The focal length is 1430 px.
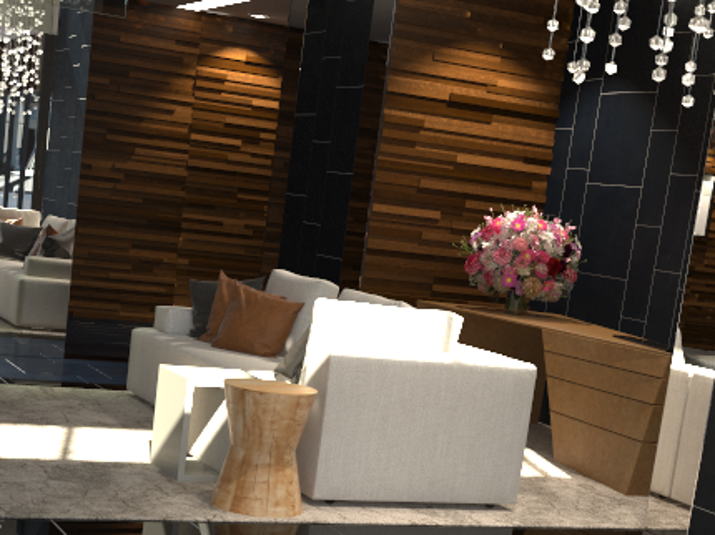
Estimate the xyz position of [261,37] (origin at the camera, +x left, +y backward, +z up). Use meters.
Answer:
(0.88, -13.47, 2.06)

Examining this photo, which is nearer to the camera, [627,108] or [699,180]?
[699,180]

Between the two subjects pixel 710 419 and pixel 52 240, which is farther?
pixel 52 240

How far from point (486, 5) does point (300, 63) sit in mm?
1592

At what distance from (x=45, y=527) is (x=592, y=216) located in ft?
16.8

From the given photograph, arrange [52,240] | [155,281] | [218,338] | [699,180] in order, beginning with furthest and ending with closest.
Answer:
[155,281] → [52,240] → [699,180] → [218,338]

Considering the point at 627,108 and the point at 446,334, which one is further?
the point at 627,108

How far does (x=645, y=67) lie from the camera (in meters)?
9.04

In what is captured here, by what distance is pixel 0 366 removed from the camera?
30.1 feet

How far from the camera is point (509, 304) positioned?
29.2 ft

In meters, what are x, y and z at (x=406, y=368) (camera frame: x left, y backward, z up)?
(-0.21, -6.17, -0.43)

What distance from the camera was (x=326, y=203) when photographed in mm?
9895

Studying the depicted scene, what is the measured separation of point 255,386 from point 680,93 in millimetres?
3974

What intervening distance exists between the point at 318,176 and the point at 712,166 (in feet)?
13.5

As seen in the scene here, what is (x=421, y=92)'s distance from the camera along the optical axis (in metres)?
9.37

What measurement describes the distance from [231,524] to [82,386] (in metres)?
3.40

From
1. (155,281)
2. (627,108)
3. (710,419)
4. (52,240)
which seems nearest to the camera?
(710,419)

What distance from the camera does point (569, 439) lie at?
7919 millimetres

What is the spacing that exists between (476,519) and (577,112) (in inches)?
162

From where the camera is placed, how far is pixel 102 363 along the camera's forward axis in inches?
392

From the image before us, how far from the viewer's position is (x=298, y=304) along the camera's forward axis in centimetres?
782

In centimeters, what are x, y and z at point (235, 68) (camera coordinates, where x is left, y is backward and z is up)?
(112, -1338, 177)

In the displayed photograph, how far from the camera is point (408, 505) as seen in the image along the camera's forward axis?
6.31m
